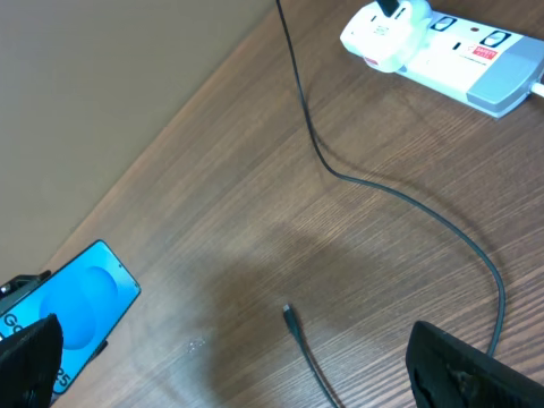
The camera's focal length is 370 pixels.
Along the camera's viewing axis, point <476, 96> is 33.8 cm out.
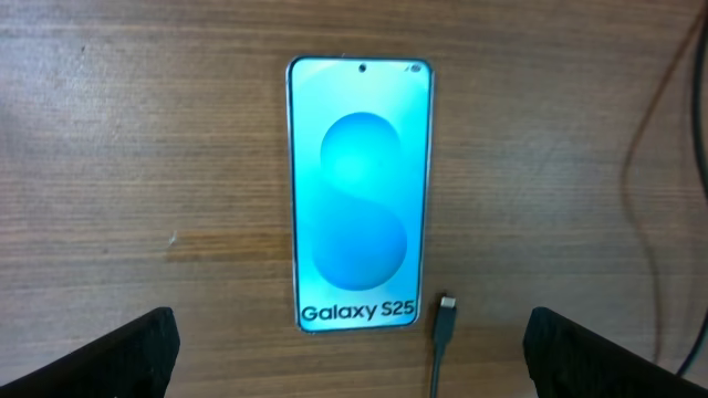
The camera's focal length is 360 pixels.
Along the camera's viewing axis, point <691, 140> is 21.7 cm out.
